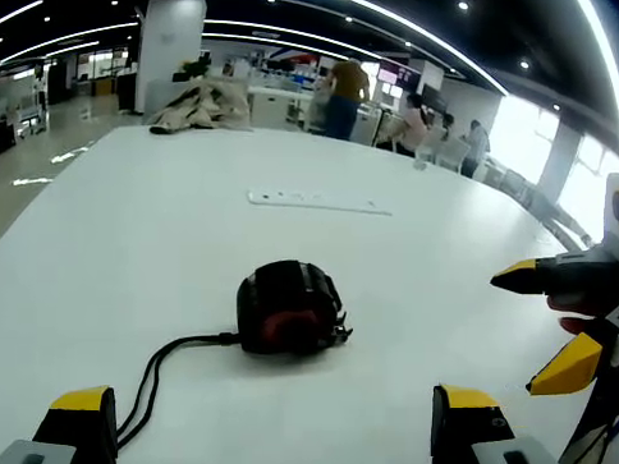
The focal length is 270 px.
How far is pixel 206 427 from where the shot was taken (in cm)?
15.7

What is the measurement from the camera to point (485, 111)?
4.498 meters

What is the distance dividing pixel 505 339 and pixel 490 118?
5.936 m

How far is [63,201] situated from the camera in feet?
1.114

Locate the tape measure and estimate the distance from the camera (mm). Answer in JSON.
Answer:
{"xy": [292, 306], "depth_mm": 194}

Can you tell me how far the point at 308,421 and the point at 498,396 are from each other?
0.247 meters

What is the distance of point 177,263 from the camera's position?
296mm

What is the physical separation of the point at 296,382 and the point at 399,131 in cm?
335.9

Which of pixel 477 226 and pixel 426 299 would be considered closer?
pixel 426 299

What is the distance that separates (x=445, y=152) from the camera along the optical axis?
3.224 metres

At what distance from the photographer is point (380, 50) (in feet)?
18.296

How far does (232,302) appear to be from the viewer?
0.271 metres

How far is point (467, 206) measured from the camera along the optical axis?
0.843 metres

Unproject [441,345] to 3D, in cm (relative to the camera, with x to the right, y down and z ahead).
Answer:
(16.7, 13.5, 28.6)

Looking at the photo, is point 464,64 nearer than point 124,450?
No

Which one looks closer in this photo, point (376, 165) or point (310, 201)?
point (310, 201)

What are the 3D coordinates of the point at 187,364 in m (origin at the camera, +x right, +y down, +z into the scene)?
(-0.105, 0.114, 0.198)

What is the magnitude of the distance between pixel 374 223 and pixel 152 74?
18.728ft
